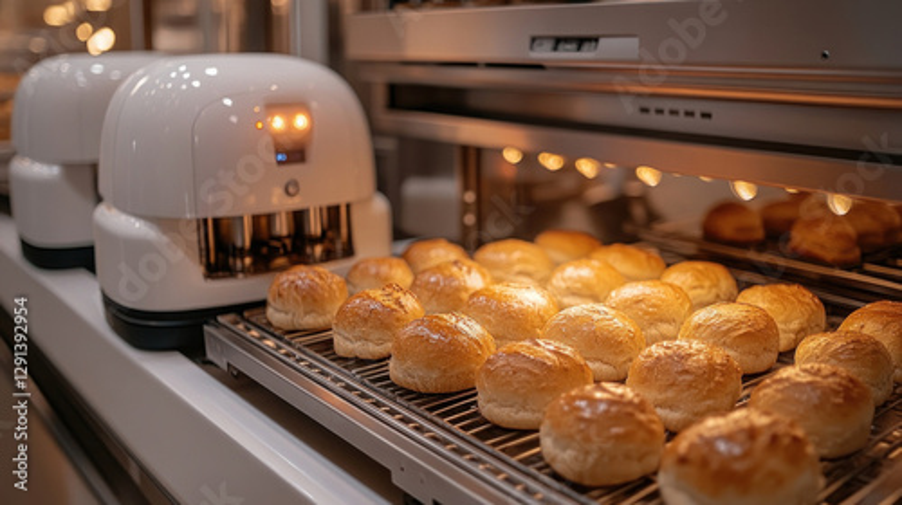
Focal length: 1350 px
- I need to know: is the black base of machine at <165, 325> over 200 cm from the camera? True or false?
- False
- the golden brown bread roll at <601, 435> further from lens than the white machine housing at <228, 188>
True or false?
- False
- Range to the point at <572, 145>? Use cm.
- 122.7 cm
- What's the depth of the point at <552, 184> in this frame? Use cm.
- 143.9 cm
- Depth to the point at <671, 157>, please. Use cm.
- 112.8 cm
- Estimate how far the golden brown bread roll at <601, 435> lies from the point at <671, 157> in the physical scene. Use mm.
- 331 mm
